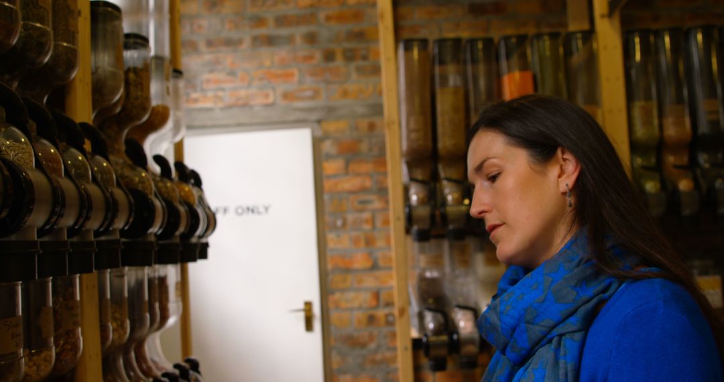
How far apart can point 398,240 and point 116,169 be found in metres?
1.18

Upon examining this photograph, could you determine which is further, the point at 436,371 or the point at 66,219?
the point at 436,371

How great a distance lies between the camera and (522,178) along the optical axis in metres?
1.16

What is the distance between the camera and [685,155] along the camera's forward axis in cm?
236

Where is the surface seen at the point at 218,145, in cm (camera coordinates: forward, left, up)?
(375, 81, 26)

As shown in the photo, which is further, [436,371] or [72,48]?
[436,371]

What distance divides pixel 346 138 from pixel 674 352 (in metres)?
2.82

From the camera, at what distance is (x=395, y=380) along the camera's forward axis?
358 cm

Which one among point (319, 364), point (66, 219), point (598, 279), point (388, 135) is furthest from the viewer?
point (319, 364)

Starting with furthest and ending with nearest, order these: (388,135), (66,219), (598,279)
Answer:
(388,135)
(598,279)
(66,219)

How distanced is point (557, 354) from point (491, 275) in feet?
4.51

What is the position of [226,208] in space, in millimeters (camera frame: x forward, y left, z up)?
(3723, 766, -100)

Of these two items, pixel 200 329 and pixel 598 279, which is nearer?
pixel 598 279

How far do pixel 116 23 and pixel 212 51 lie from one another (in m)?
2.39

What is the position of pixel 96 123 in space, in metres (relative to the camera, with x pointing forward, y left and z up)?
(1.44, 0.58, 0.15)

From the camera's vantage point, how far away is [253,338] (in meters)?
3.65

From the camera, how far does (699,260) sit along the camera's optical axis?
257cm

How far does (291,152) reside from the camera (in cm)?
370

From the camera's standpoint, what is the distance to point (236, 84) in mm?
3695

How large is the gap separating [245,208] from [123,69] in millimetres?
2356

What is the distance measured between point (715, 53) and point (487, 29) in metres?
1.15

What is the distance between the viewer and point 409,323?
2.33m

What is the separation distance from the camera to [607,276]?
42.6 inches
